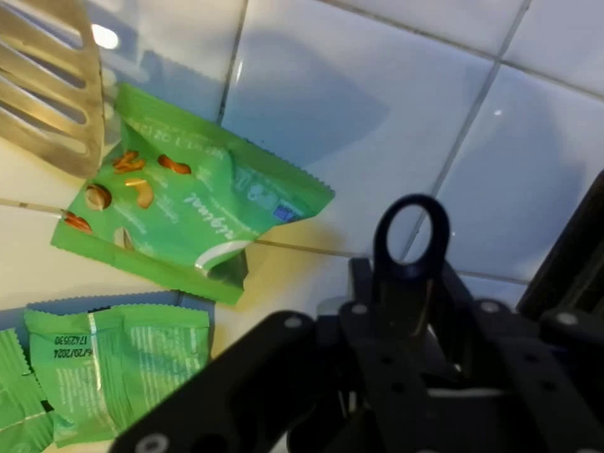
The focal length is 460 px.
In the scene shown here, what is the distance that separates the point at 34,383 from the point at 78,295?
4.9cm

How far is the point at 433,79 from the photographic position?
7.91 inches

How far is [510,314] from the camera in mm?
123

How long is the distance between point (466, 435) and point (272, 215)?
11.7 centimetres

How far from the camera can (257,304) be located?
0.251 meters

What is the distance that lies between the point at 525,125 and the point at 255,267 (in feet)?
0.495

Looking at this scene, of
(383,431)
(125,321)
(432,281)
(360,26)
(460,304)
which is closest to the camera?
(383,431)

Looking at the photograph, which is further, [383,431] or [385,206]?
[385,206]

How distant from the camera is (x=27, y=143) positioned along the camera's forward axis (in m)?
0.166

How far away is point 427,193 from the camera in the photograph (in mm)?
233

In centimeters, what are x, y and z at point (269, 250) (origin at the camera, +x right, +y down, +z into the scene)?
(-1.6, 1.2, 23.3)

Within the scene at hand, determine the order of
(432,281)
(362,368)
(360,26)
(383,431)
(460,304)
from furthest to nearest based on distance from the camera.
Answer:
(360,26) → (432,281) → (460,304) → (362,368) → (383,431)

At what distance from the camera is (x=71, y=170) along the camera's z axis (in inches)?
6.66

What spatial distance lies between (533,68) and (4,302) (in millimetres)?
267

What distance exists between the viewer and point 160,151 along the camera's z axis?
0.182 m

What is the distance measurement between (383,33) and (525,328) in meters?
0.128

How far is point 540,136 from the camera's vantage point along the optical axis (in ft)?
0.745

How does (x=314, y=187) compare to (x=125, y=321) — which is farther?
(x=125, y=321)

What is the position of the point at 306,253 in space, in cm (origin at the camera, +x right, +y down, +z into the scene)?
(0.2, 1.4, 23.9)

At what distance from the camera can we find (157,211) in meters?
0.190

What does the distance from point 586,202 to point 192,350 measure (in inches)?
8.94

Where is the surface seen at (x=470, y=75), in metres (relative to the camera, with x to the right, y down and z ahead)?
(0.075, -0.067, 0.203)

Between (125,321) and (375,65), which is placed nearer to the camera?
(375,65)
